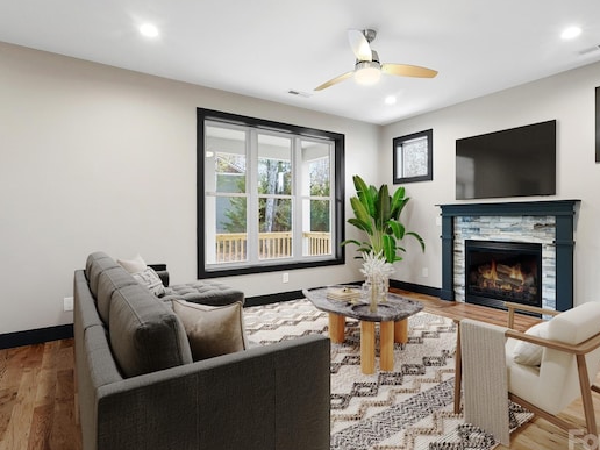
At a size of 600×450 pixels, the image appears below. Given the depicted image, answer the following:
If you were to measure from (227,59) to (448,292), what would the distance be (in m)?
3.95

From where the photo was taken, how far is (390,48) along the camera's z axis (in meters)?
3.20

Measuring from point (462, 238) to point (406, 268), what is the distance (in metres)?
1.11

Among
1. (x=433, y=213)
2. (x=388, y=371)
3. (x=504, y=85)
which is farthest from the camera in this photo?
(x=433, y=213)

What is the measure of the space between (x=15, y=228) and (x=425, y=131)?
4983 mm

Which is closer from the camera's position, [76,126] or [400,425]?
[400,425]

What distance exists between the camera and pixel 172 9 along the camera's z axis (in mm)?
2688

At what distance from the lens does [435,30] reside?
9.49ft

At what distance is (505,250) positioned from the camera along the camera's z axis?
4.26 metres

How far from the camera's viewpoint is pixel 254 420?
1217 millimetres

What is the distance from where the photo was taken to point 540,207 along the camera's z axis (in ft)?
12.6

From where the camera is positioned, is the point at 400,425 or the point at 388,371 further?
the point at 388,371

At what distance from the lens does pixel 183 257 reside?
4181 millimetres

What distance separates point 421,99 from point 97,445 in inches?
187

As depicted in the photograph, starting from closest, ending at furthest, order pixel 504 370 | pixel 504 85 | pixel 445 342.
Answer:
pixel 504 370 → pixel 445 342 → pixel 504 85

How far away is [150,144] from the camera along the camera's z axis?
13.0 feet

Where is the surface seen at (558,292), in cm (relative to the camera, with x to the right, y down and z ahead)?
(277, 72, 373)

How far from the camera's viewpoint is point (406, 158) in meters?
5.63

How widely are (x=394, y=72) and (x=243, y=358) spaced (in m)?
2.62

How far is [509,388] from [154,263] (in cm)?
348

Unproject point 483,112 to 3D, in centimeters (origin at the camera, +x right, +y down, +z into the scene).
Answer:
(236, -145, 448)

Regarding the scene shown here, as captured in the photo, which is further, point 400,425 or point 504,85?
point 504,85

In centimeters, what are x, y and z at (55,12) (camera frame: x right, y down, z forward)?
(-183, -160, 276)
